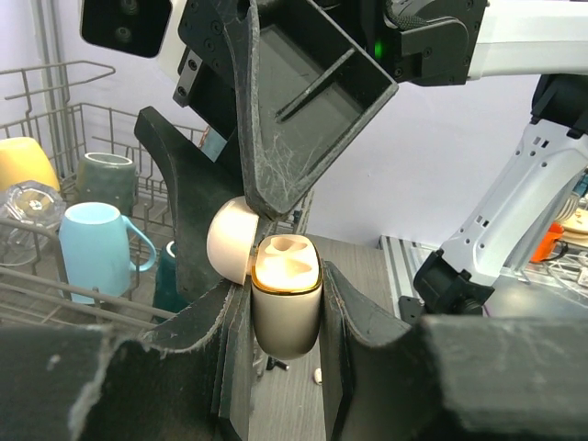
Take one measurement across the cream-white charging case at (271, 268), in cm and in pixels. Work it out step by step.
Actual size ≈ 5.5 cm
Edges: (230, 200), (315, 342)
Size in the image = √((315 − 230)² + (342 − 200)²) = 165 px
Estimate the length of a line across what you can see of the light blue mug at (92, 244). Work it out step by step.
Actual size ≈ 11.5 cm
Edges: (64, 216), (130, 282)
Size in the image = √((130 − 64)² + (282 − 216)²) = 93 px
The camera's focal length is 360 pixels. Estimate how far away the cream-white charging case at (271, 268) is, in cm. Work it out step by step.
Distance = focal length × actual size / size in the image = 360 × 5.5 / 165 = 12.0 cm
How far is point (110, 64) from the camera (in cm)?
69.5
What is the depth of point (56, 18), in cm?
66.2
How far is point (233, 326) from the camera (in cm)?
8.4
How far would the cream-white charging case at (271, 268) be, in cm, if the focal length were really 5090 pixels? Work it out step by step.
Distance = focal length × actual size / size in the image = 5090 × 5.5 / 165 = 169.7 cm
